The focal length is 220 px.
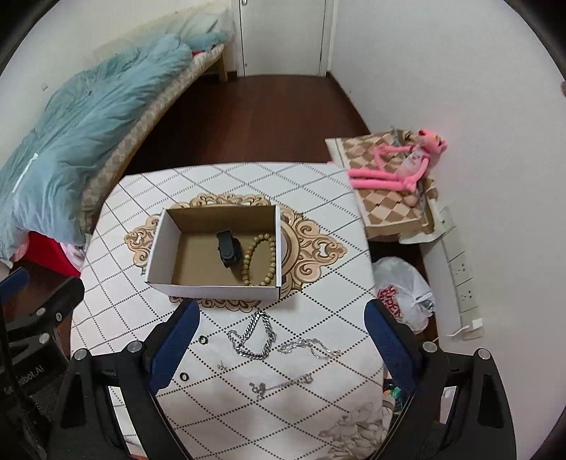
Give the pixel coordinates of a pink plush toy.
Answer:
(399, 166)

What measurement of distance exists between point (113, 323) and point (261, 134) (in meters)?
1.233

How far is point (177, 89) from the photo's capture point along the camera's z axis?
81.5 centimetres

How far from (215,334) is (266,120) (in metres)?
1.377

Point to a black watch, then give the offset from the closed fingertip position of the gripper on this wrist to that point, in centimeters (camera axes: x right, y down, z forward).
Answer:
(227, 247), offset (-7.3, -2.7, 15.9)

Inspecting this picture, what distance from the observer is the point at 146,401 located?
0.140 ft

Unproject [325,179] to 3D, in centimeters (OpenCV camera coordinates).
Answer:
(8.9, -12.2, 42.3)

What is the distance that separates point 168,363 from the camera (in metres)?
0.071

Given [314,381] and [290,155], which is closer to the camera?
[314,381]

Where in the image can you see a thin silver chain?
[309, 346]

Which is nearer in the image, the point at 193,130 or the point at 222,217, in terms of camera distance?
the point at 222,217

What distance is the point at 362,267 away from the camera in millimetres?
332

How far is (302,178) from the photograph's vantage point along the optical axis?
1.389ft

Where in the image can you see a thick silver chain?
(256, 337)

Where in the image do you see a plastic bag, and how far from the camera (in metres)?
(403, 290), 0.588 metres

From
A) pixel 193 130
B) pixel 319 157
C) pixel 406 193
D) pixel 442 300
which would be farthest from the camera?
pixel 193 130

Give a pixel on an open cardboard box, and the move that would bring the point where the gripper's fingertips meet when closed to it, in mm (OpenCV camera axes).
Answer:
[156, 262], offset (-177, -6, 141)

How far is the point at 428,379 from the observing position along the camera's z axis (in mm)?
49

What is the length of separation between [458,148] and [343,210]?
1.664 feet

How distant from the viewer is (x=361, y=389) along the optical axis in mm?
240

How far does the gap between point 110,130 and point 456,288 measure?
1.193 meters

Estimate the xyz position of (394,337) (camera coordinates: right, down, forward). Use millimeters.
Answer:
(48, 41, 77)

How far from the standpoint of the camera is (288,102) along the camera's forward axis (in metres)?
1.441
